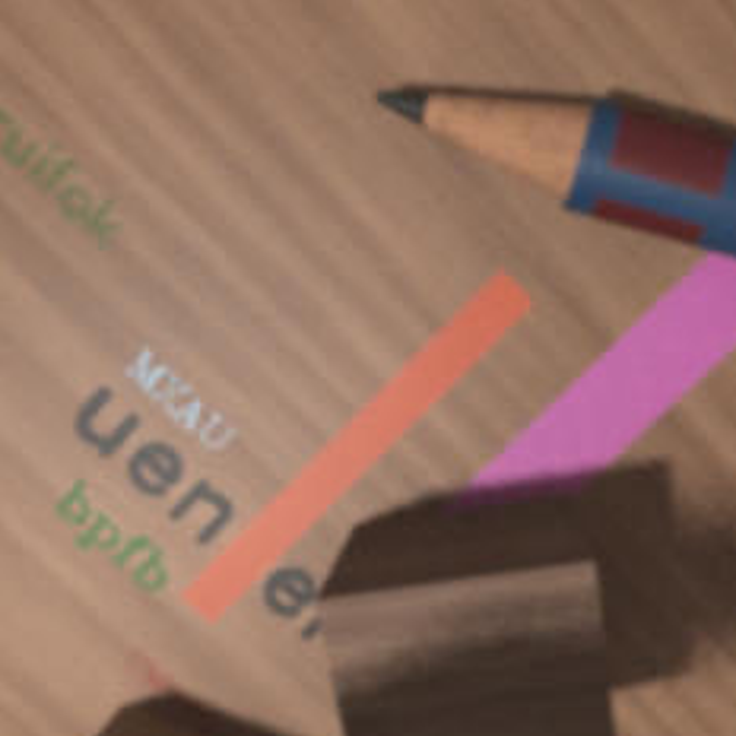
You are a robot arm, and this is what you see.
Which one is more in the foreground, the marker located at (734,198) or the surface at (322,467)? Reply in plain English.
The marker located at (734,198) sits closer.
From where the camera sits, does the surface at (448,150) lie nearer than the cube located at (471,667)? Answer yes or no.
no
Distance, the marker located at (734,198) to the cube located at (471,667)? Reply in plain English.
Close to 77 millimetres.
